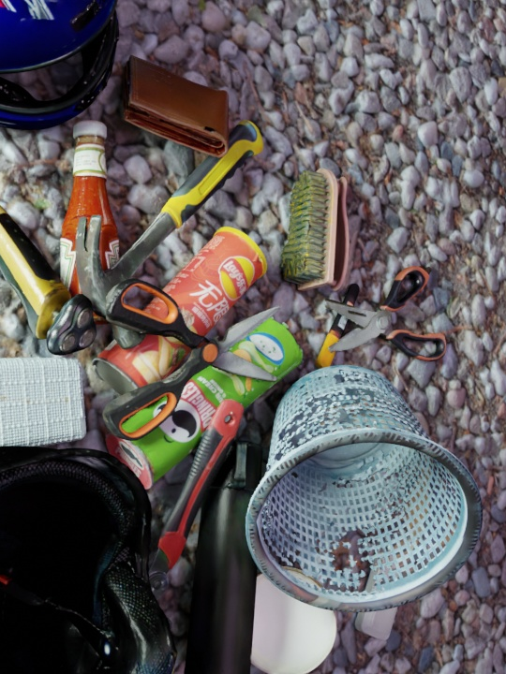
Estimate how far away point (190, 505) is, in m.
0.88
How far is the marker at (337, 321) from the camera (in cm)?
105.4
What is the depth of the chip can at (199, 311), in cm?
91.2
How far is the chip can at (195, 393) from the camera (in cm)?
92.2
